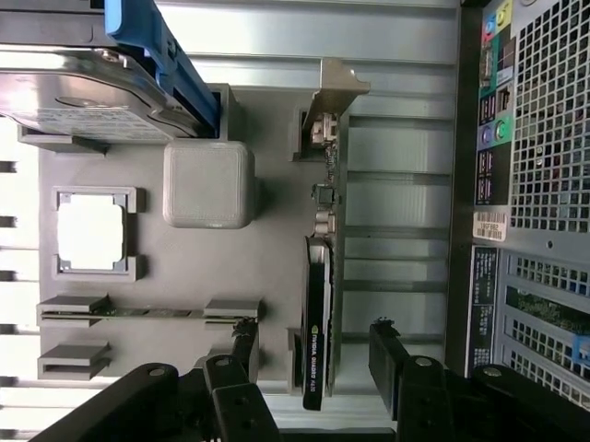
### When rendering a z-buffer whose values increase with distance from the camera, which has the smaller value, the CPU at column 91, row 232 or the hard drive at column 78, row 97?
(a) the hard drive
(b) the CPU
a

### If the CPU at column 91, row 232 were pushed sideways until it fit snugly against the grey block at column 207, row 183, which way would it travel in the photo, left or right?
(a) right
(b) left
a

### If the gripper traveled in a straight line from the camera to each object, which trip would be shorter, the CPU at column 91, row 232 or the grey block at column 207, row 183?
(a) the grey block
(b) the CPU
a

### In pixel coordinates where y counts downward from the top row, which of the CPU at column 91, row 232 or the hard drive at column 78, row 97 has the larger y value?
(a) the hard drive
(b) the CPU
b

